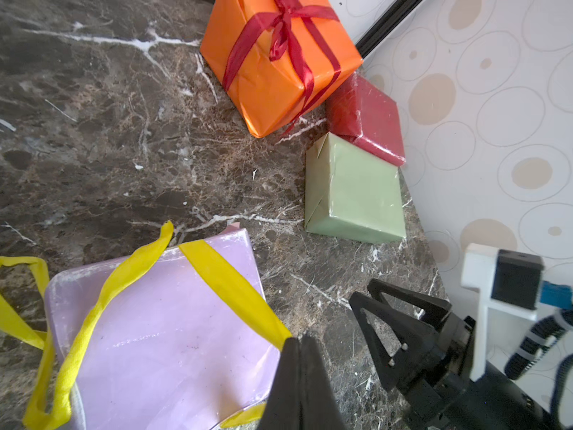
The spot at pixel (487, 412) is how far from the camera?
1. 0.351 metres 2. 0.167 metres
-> 2.
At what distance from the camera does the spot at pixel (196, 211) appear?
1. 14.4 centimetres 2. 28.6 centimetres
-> 2.
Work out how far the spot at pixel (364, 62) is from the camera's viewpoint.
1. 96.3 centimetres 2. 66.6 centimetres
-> 2.
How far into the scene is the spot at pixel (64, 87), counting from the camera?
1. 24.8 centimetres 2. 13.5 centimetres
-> 1.
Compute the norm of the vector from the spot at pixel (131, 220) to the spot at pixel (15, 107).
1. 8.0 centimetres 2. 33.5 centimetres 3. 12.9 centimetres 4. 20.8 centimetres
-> 3.
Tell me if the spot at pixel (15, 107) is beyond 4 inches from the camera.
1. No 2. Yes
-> 2.
